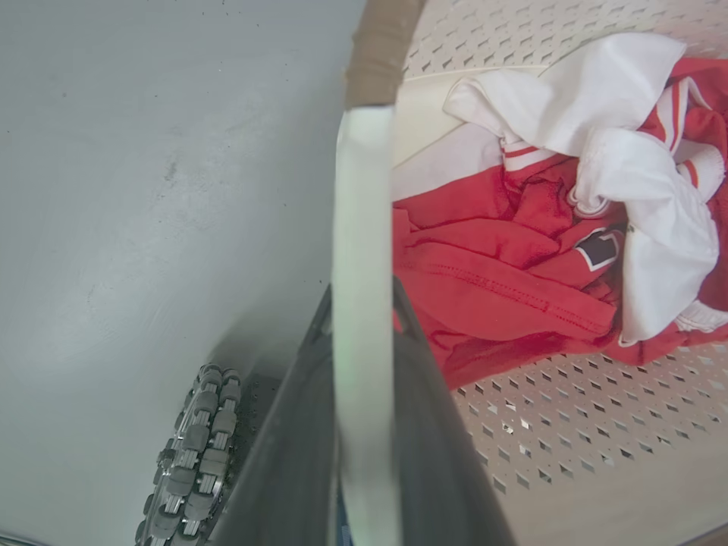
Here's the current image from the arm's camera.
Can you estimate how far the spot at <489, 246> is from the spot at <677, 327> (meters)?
About 0.122 meters apart.
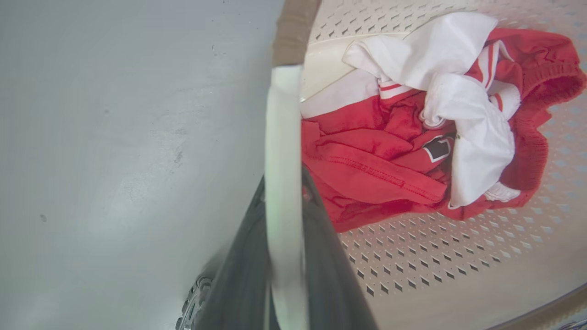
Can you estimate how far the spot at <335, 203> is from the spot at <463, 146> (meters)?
About 0.131 meters apart.
